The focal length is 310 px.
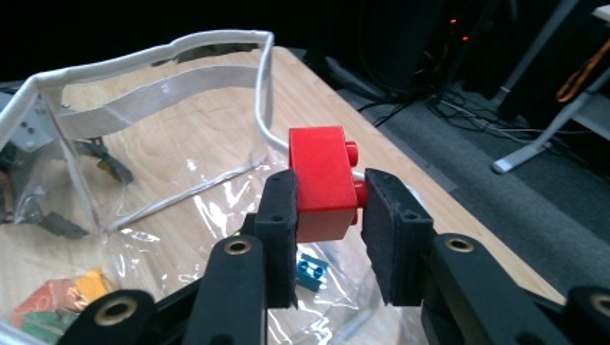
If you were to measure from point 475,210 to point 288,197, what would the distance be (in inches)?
58.49

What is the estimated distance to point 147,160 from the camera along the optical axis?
417mm

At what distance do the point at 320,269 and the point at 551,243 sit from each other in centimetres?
142.8

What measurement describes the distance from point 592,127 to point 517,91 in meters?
0.426

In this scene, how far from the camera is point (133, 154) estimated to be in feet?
1.372

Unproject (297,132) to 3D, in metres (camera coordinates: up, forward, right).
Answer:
(0.017, 0.127, -0.003)

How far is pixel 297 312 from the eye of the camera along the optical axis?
0.318 meters

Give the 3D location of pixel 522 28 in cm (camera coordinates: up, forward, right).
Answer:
(80.7, 171.5, 121.0)

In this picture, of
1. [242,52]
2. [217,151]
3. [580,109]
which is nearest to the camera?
[242,52]

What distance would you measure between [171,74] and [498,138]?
1.919 meters

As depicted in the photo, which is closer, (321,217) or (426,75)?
(321,217)

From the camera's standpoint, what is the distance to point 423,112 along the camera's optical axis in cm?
179.4

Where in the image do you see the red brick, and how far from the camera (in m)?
(324, 181), 0.106 m

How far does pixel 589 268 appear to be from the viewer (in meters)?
1.247

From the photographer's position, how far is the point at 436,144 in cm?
161.8

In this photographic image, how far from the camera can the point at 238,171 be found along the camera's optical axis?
424 millimetres

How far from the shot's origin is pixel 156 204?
369 mm

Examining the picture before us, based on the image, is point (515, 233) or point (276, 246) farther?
point (515, 233)
